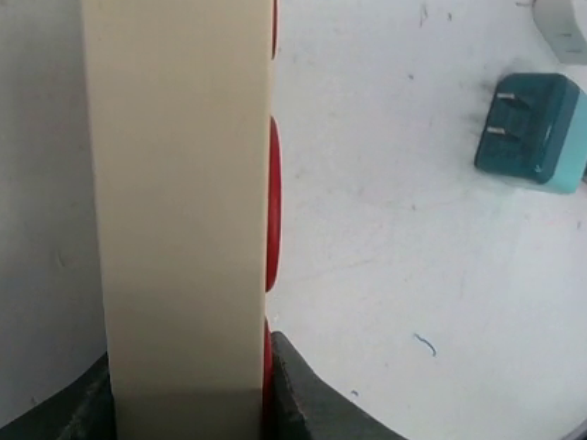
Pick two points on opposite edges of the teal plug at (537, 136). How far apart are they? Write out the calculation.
True size ≈ 4.3 cm
Opposite edges: (522, 184), (559, 74)
Size in the image = √((559 − 522)² + (184 − 74)²) = 116 px
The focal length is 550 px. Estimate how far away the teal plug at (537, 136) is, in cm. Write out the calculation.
Distance from the camera = focal length × true size ÷ size in the image = 550 × 4.3 ÷ 116 = 20.4 cm
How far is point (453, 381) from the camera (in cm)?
26.5
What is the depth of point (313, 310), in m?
0.192
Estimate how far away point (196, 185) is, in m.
0.088
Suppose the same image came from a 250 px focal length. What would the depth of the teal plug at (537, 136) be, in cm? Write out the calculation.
Distance from the camera = focal length × true size ÷ size in the image = 250 × 4.3 ÷ 116 = 9.3 cm
